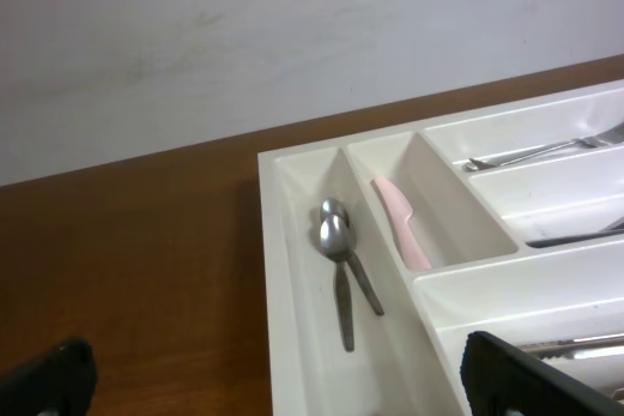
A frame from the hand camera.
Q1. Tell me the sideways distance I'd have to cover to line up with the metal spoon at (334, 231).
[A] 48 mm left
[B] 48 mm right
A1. [B] 48 mm right

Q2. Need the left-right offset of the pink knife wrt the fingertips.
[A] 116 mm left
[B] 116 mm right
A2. [B] 116 mm right

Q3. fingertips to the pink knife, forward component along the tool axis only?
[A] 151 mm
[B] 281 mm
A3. [B] 281 mm

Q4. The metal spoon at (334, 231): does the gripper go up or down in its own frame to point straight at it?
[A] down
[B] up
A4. [A] down

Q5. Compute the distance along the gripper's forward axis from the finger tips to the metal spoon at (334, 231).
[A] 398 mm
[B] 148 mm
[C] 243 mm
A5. [C] 243 mm

